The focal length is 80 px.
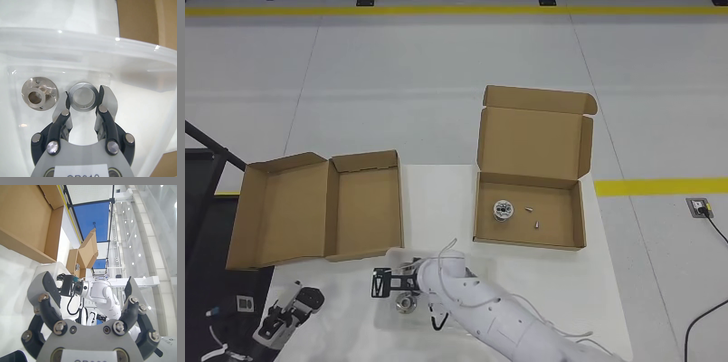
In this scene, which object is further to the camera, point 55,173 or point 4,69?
point 4,69

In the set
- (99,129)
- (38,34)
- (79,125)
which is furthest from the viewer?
(79,125)

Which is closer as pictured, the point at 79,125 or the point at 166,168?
the point at 79,125

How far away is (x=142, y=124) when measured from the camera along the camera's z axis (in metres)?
0.183

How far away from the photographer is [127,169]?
4.6 cm

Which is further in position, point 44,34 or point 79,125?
point 79,125

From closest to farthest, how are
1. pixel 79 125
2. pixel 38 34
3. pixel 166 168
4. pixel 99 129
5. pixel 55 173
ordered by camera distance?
pixel 55 173
pixel 99 129
pixel 38 34
pixel 79 125
pixel 166 168

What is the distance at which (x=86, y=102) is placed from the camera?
5.87 inches

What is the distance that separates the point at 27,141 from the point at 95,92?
17.1 centimetres

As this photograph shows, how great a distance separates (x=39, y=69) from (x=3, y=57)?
59mm

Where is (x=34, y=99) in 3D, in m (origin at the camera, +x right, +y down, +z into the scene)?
(-0.087, 0.020, 0.126)

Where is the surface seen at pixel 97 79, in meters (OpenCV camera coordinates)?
(0.016, -0.014, 0.145)

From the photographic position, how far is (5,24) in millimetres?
107

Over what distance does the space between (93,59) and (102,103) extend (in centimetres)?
7.9

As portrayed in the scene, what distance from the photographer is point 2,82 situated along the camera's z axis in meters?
0.122

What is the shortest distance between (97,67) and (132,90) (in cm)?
8.4

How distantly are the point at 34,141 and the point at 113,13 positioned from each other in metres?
0.199

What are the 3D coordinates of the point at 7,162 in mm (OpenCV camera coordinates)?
(-189, 172, 160)

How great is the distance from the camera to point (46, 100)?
4.98 inches

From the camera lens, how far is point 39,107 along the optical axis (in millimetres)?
136

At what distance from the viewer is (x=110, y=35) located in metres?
0.132

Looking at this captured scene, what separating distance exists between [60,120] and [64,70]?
8.4 centimetres

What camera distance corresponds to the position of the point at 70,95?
121 mm
